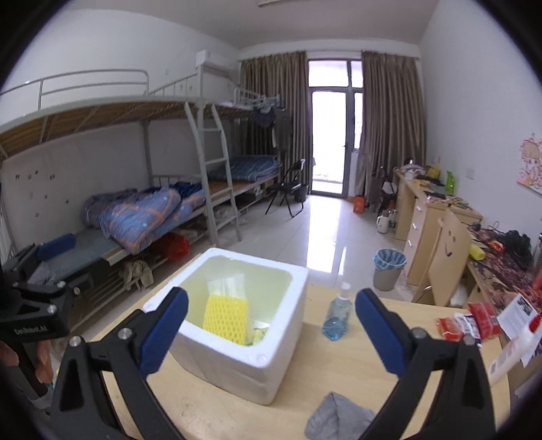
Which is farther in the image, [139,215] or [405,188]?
[405,188]

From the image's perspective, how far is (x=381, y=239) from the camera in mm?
2195

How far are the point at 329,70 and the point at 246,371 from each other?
4.02m

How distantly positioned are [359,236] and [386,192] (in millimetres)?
798

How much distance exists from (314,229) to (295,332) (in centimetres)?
223.3

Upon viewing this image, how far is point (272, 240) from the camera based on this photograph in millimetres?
2242

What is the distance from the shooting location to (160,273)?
1.65 m

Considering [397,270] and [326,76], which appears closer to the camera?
[397,270]

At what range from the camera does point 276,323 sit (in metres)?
0.21

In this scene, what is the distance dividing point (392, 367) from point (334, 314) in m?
0.29

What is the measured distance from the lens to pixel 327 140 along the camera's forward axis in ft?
10.85

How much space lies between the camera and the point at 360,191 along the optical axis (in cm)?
318.4

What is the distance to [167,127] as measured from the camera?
2.28 m

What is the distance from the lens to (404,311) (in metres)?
0.39

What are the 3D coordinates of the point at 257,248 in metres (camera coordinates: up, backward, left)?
(-0.177, -2.095, 0.135)

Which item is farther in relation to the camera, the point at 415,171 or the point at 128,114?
the point at 415,171

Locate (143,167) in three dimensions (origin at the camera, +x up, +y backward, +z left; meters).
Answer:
(0.769, -2.107, 1.556)

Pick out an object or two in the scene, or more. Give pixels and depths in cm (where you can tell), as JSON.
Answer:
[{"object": "yellow foam net", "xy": [225, 316]}, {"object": "white foam box", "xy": [236, 366], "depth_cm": 17.8}, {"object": "blue sanitizer bottle", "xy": [337, 312], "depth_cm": 32.4}, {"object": "grey cloth", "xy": [338, 419]}, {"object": "clear plastic bag", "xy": [230, 283]}]
